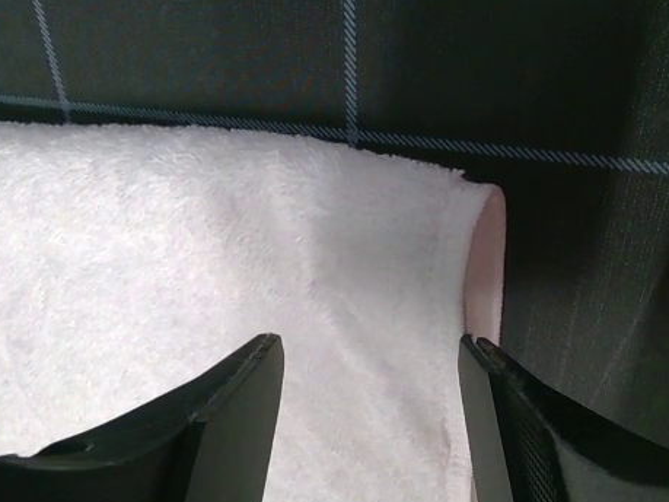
How much distance separates the camera from the spot at pixel (655,72) in mm?
=> roughly 124 millimeters
What's the camera depth reading for the spot at pixel (334,384) in mm?
=> roughly 191 millimeters
For this image, determine the depth of the spot at pixel (317,181). (Unit: mm)
=> roughly 158 millimeters
i need the depth for the spot at pixel (633,132)
(Unit: mm)
=> roughly 131 millimeters
